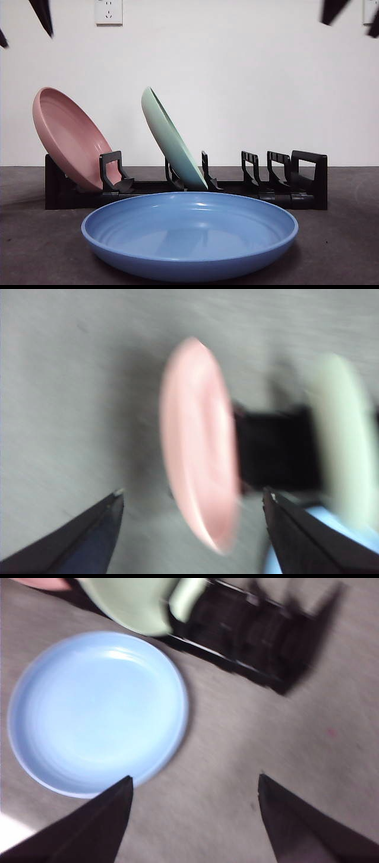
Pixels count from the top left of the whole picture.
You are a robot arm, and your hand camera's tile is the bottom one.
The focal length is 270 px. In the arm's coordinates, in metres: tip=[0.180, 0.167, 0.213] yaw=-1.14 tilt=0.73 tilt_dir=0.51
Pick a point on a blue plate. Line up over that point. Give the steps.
Blue plate: pixel (95, 711)
Where the gripper would land: (205, 804)
Offset right in the picture: about -0.134 m
Offset up in the picture: about 0.108 m
Picture right, in the arm's axes = (cos(yaw), sin(yaw)) = (cos(-1.14), sin(-1.14)) = (0.418, -0.909)
Picture up, in the arm's axes = (-sin(yaw), cos(yaw)) = (0.909, 0.418)
Move = offset right * picture right + offset up * picture up = -0.134 * (0.418, -0.909) + 0.108 * (0.909, 0.418) = (0.042, 0.167) m
Target = tip + move = (0.180, 0.167) + (0.042, 0.167) = (0.222, 0.334) m
Distance to move = sqrt(0.042^2 + 0.167^2) = 0.172 m
Lined up before moving (within 0.02 m)? 0.172 >= 0.02, so no
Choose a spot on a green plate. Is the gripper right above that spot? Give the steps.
Green plate: pixel (137, 598)
Where the gripper would land: (205, 804)
Offset right in the picture: about -0.079 m
Offset up in the picture: about 0.231 m
Picture right, in the arm's axes = (cos(yaw), sin(yaw)) = (cos(-1.14), sin(-1.14)) = (0.418, -0.909)
Picture up, in the arm's axes = (-sin(yaw), cos(yaw)) = (0.909, 0.418)
Move = offset right * picture right + offset up * picture up = -0.079 * (0.418, -0.909) + 0.231 * (0.909, 0.418) = (0.177, 0.168) m
Target = tip + move = (0.180, 0.167) + (0.177, 0.168) = (0.357, 0.335) m
Distance to move = sqrt(0.177^2 + 0.168^2) = 0.244 m
Lined up (within 0.02 m)? 0.244 >= 0.02, so no
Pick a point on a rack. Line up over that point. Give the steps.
Rack: pixel (254, 634)
Where the gripper would land: (205, 804)
Offset right in the picture: about 0.066 m
Offset up in the picture: about 0.212 m
Picture right, in the arm's axes = (cos(yaw), sin(yaw)) = (cos(-1.14), sin(-1.14)) = (0.418, -0.909)
Picture up, in the arm's axes = (-sin(yaw), cos(yaw)) = (0.909, 0.418)
Move = offset right * picture right + offset up * picture up = 0.066 * (0.418, -0.909) + 0.212 * (0.909, 0.418) = (0.220, 0.029) m
Target = tip + move = (0.180, 0.167) + (0.220, 0.029) = (0.400, 0.196) m
Distance to move = sqrt(0.220^2 + 0.029^2) = 0.222 m
Lined up before moving (within 0.02 m)? 0.222 >= 0.02, so no
